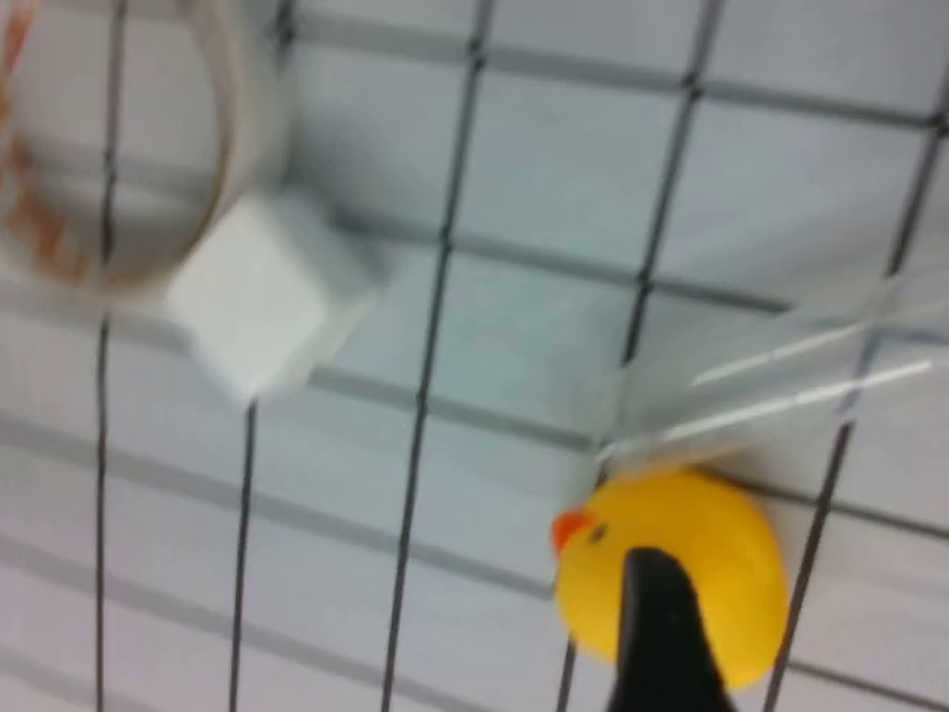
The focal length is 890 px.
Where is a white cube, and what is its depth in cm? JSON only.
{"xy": [272, 289], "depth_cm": 22.5}
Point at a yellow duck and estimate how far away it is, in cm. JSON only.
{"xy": [673, 511], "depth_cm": 20.3}
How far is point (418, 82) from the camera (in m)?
0.240
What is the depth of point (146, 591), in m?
0.313
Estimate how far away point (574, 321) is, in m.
0.237
